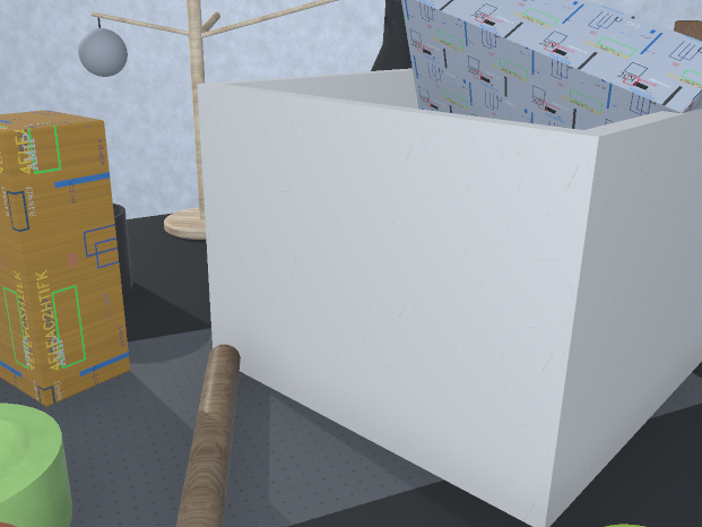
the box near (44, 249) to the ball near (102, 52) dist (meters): 0.432
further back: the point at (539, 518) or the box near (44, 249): box near (44, 249)
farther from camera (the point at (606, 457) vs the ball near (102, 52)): ball near (102, 52)
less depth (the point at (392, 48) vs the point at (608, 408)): point at (608, 408)
